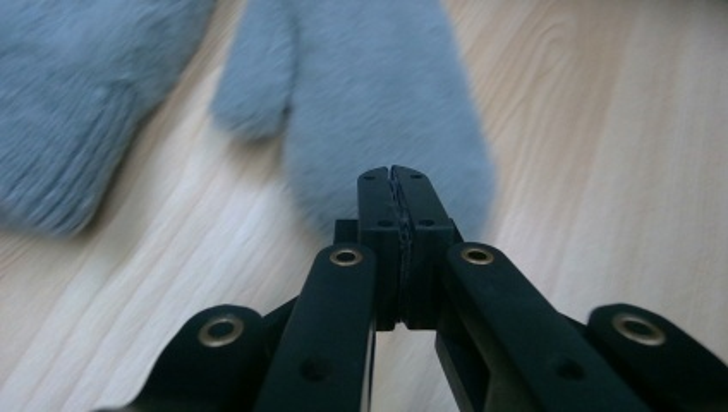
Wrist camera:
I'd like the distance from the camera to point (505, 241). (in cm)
15.0 cm
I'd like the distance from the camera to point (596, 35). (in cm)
21.4 cm
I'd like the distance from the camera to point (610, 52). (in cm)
20.8 cm
